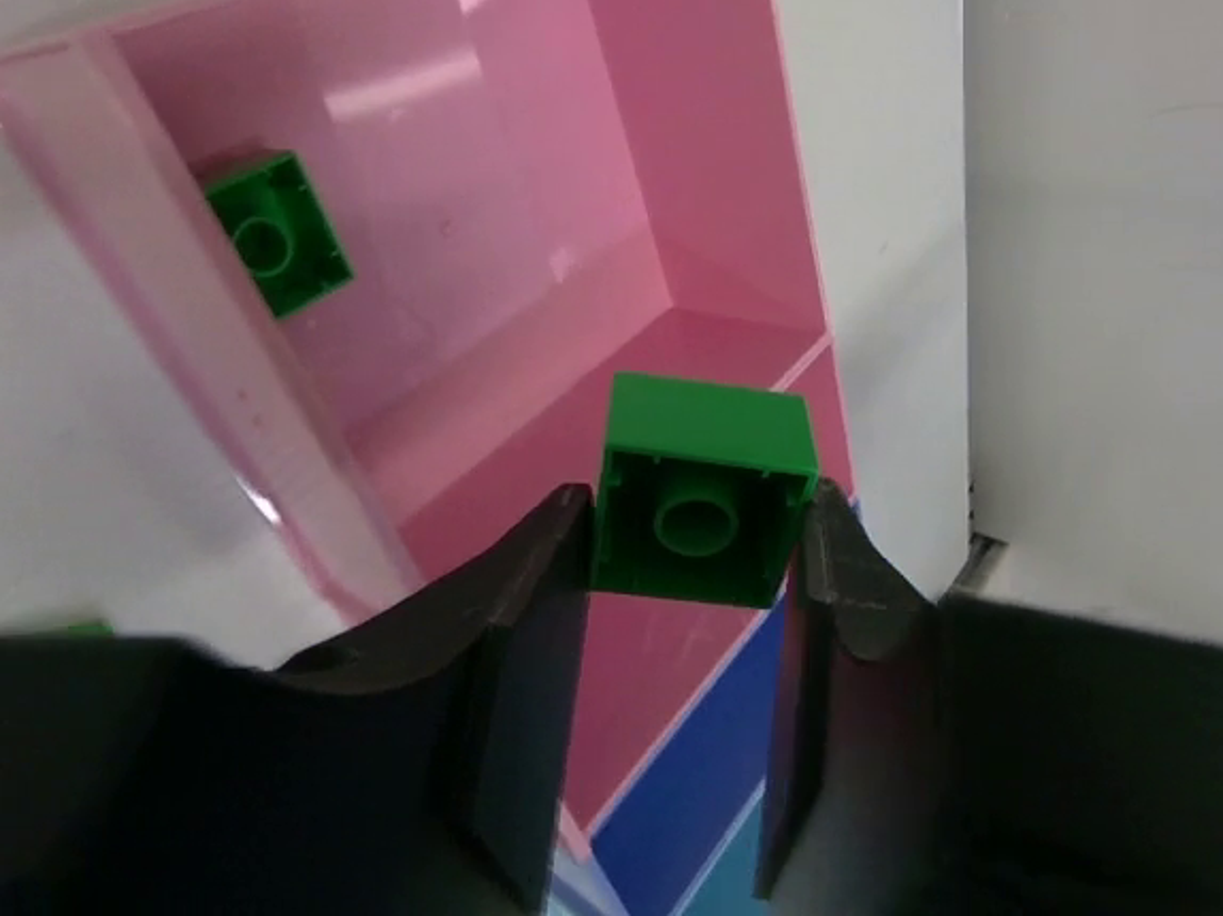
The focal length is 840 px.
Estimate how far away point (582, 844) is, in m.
0.23
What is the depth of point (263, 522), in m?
0.22
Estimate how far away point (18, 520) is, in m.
0.17
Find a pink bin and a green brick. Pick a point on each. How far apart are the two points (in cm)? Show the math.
Pink bin: at (527, 101), depth: about 25.2 cm
Green brick: at (708, 463), depth: about 13.1 cm
Gap across the image: about 11.4 cm
Depth gap = 25.2 - 13.1 = 12.1 cm
Straight-line distance = sqrt(gap across the image^2 + depth gap^2) = sqrt(11.4^2 + 12.1^2) = 16.6 cm
